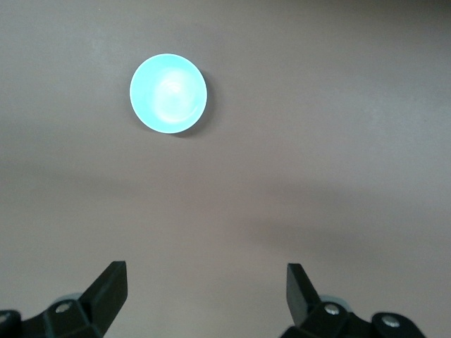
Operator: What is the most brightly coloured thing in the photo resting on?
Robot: A plain greyish surface
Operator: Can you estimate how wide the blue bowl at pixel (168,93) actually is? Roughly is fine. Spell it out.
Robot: five inches
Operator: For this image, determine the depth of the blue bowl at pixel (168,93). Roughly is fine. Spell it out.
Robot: eighteen inches
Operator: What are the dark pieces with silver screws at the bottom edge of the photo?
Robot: The robot gripper's fingers
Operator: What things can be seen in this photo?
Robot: A light blue bowl, a plain grey surface and two black gripper fingers
